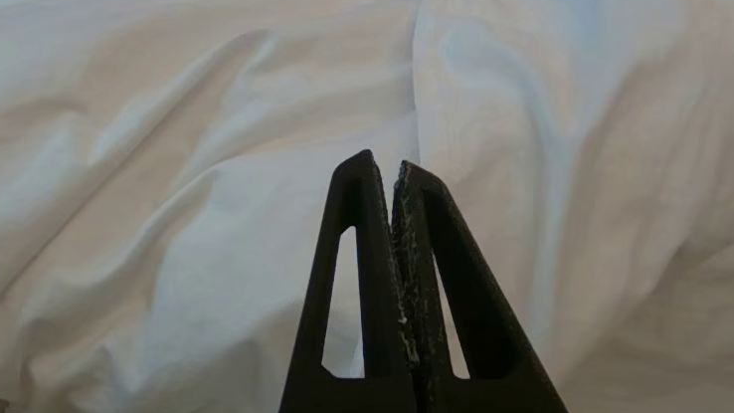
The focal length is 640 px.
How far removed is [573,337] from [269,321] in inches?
5.07

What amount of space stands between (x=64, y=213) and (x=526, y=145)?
21.0 cm

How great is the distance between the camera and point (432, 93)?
28.3 centimetres

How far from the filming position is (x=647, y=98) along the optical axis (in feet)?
0.928

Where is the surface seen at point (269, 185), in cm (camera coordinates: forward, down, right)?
(28.2, -0.9, -4.4)

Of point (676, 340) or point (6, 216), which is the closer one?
point (6, 216)

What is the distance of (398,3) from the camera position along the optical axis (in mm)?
350

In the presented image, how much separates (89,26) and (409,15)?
172 mm

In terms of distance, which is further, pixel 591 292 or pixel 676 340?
pixel 676 340

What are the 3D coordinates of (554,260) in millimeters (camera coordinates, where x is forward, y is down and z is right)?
(269, 22, 77)

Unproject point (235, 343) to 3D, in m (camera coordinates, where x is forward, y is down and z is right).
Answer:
(0.264, 0.057, -0.055)

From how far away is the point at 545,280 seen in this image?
0.886 ft

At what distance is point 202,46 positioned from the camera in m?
0.331

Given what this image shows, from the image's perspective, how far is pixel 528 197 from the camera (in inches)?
10.66

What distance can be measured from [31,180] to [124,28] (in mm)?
99

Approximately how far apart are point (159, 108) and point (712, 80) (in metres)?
0.253

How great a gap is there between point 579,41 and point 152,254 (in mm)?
218

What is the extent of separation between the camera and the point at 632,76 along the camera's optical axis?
281 mm

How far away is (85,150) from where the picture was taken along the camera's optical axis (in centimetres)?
30.0

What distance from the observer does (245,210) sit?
0.916ft
